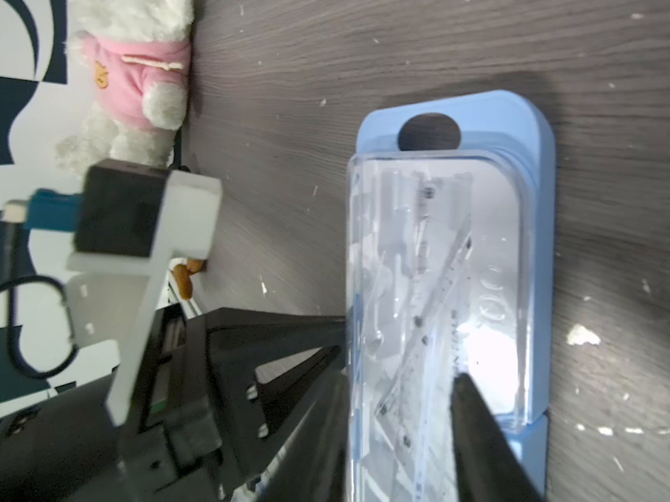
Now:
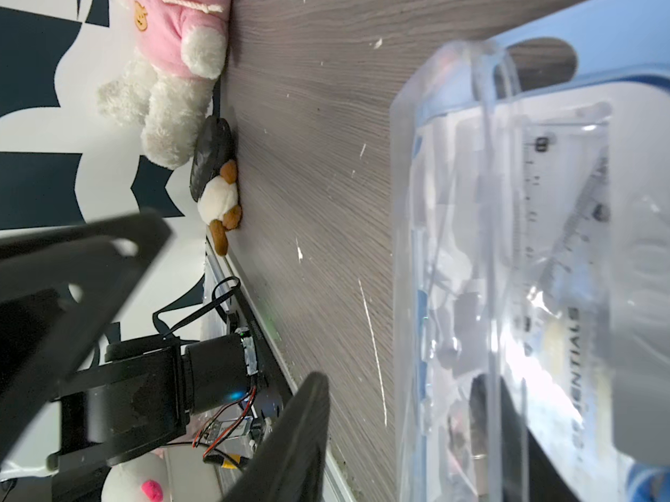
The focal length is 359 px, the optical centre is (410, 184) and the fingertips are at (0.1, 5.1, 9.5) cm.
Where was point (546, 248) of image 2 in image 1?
[438, 267]
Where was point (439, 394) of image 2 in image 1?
[368, 375]
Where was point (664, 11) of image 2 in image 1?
[504, 114]
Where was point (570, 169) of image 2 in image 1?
[453, 213]
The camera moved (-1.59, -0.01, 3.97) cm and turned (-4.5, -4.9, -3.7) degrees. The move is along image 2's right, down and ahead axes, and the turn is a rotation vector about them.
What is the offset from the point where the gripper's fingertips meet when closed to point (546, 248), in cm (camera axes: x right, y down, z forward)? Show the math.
Same point in image 1: (438, 267)
Lens distortion: small
Corrected for the turn = (438, 267) rotated by (4.5, 4.9, 3.7) degrees = (464, 241)
Shift in x = 464 - 546 = -82 px
Pixels from centre = 464 - 410 = 54 px
Depth = (focal length * move right - pixels from centre * move ahead) / shift = (359 * (-1.59) - 54 * 3.97) / (-82) = (-570.81 - 214.38) / (-82) = -785.19 / (-82) = 9.6 cm
Right of the camera = (x - centre x) * depth / focal length = (546 - 410) * 9.6 / 359 = 3.6 cm
Down from the camera = (y - centre y) * depth / focal length = (248 - 184) * 9.6 / 359 = 1.7 cm
Offset = (right, down, depth) - fingertips = (3.6, 1.7, 9.6) - (0.1, 5.1, 9.5) = (3.5, -3.4, 0.1) cm
If I closed now, would that point be between the fingertips? no
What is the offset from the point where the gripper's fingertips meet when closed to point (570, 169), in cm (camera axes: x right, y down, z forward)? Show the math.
Same point in image 1: (453, 213)
Lens distortion: small
Corrected for the turn = (453, 213) rotated by (4.5, 4.9, 3.7) degrees = (483, 189)
Shift in x = 483 - 570 = -87 px
Pixels from centre = 483 - 410 = 73 px
Depth = (focal length * move right - pixels from centre * move ahead) / shift = (359 * (-1.59) - 73 * 3.97) / (-87) = (-570.81 - 289.81) / (-87) = -860.62 / (-87) = 9.9 cm
Right of the camera = (x - centre x) * depth / focal length = (570 - 410) * 9.9 / 359 = 4.4 cm
Down from the camera = (y - centre y) * depth / focal length = (169 - 184) * 9.9 / 359 = -0.4 cm
Offset = (right, down, depth) - fingertips = (4.4, -0.4, 9.9) - (0.1, 5.1, 9.5) = (4.3, -5.5, 0.4) cm
If I closed now, would that point be between the fingertips? no
